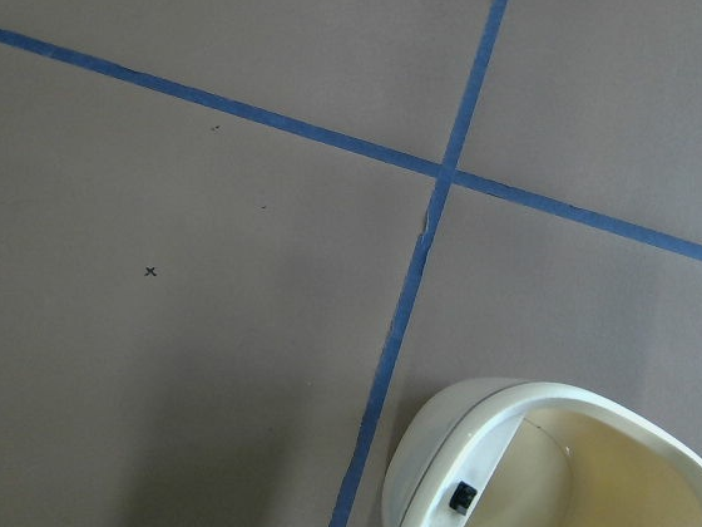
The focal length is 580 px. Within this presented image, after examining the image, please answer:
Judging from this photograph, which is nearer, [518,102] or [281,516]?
[281,516]

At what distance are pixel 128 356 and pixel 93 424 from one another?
0.05 m

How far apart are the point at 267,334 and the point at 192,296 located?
0.184ft

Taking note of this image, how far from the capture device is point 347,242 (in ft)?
1.28

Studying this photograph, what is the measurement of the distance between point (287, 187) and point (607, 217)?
0.22 m

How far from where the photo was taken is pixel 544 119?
0.41 metres

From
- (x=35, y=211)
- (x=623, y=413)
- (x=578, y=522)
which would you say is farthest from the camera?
(x=35, y=211)

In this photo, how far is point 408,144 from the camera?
0.40 meters

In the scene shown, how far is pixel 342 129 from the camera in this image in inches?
15.78

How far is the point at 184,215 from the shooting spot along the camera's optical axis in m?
0.39

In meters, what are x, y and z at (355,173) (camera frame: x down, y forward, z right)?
(-0.062, 0.397, 0.003)

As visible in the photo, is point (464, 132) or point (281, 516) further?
point (464, 132)

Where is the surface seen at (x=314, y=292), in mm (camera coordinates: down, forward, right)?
(20, 386, -25)

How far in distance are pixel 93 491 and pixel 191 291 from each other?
14.0 centimetres

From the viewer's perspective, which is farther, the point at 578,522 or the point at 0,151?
the point at 0,151

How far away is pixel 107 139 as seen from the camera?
395 mm

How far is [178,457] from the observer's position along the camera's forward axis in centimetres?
37.1

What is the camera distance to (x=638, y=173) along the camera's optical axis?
0.40 metres

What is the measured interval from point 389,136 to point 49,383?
0.28 metres

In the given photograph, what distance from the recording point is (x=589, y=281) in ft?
1.29

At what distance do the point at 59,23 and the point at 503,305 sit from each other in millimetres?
368

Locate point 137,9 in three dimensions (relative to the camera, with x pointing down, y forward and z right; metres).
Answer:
(-0.182, 0.408, -0.153)

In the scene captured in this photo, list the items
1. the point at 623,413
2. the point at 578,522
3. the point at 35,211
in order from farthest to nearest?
the point at 35,211, the point at 578,522, the point at 623,413
